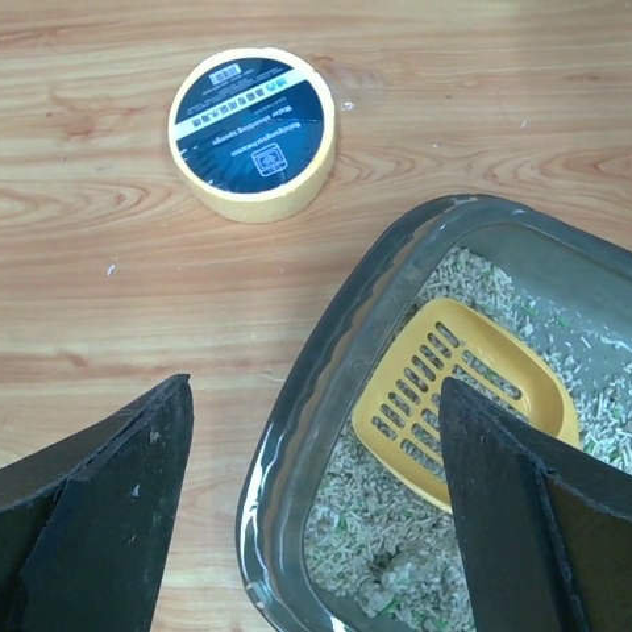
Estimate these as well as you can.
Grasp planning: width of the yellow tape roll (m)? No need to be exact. 0.11 metres
